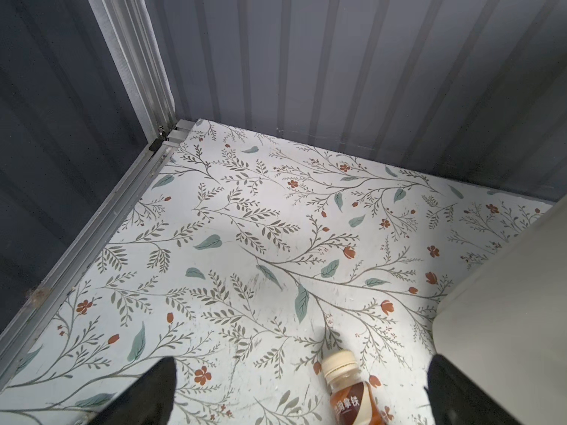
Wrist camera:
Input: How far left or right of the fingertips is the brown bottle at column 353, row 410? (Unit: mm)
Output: 44 millimeters right.
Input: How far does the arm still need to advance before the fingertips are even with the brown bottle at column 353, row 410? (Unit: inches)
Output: Roughly 2.3 inches.
